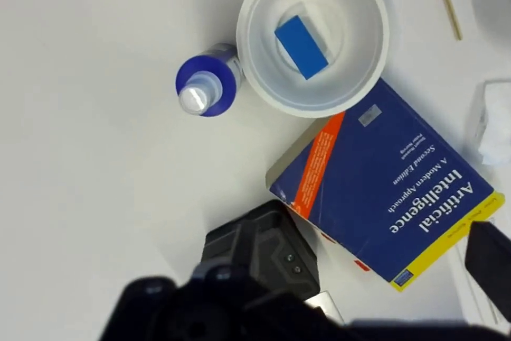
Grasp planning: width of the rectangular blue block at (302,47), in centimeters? 3.2
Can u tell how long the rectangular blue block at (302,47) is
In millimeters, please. 64
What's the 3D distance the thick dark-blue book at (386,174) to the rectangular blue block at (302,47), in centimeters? 18.3
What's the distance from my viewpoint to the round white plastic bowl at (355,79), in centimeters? 43.6
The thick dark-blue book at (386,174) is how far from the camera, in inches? 19.0
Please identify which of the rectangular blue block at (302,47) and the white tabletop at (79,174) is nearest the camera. rectangular blue block
